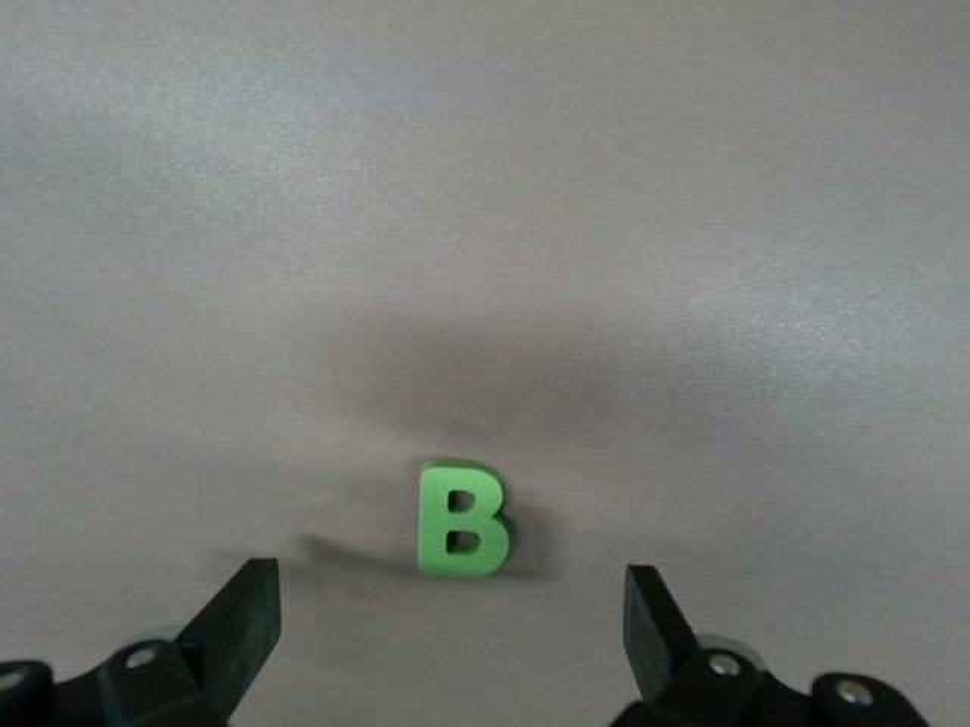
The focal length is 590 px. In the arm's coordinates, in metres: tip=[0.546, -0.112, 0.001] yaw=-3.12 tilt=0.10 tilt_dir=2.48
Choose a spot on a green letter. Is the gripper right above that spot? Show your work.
Green letter: at (463, 536)
Spot straight below the gripper: (452, 579)
Error right in the picture ≈ 0.003 m
Error up in the picture ≈ 0.015 m
Picture right, in the arm's axes = (cos(yaw), sin(yaw)) = (cos(-3.12), sin(-3.12)) = (-1.000, -0.022)
Picture up, in the arm's axes = (-sin(yaw), cos(yaw)) = (0.022, -1.000)
Move = error right · picture right + error up · picture up = 0.003 · (-1.000, -0.022) + 0.015 · (0.022, -1.000) = (-0.003, -0.015) m
Target = tip + move = (0.546, -0.112) + (-0.003, -0.015) = (0.543, -0.127) m
Distance to move = √((-0.003)² + (-0.015)²) = 0.015 m
Lined up (within 0.02 m)? 0.015 < 0.02, so yes
